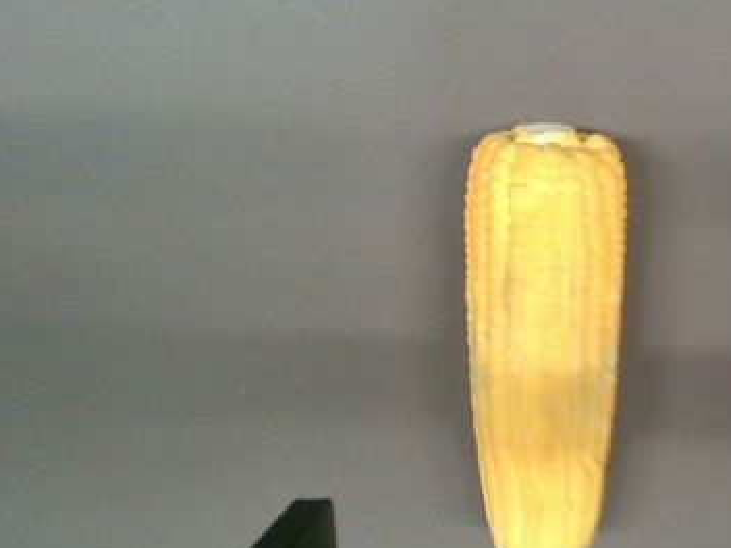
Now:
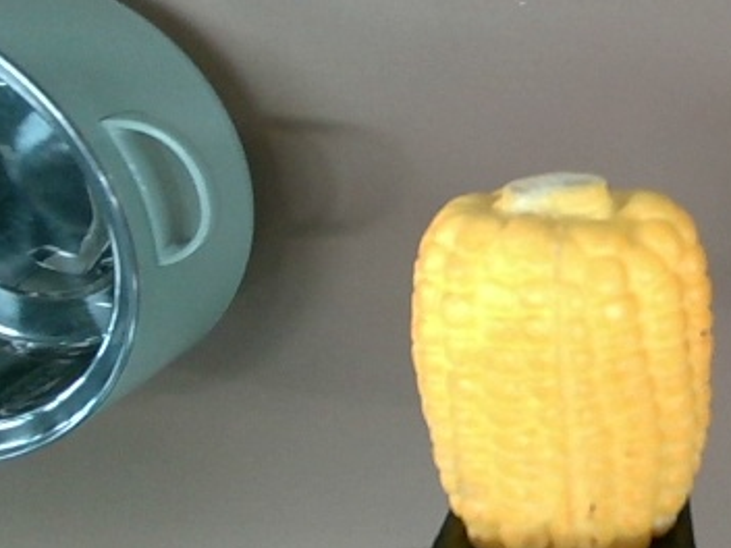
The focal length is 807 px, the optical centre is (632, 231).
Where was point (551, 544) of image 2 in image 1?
moved
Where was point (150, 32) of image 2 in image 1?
out of view
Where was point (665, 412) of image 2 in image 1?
moved
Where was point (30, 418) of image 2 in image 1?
out of view
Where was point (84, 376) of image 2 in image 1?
out of view
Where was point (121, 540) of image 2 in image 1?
out of view
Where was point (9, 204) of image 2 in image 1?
out of view
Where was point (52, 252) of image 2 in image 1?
out of view
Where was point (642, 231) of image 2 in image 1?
moved
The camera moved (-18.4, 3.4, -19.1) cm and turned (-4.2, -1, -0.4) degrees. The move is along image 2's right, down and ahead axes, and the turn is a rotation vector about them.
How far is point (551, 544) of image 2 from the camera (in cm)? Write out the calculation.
Match in image 1: it moved, so can't triangulate
Estimated depth ≈ 12.7 cm
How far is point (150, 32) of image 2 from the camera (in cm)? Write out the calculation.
Match in image 1: out of view, so can't triangulate
Estimated depth ≈ 44.2 cm
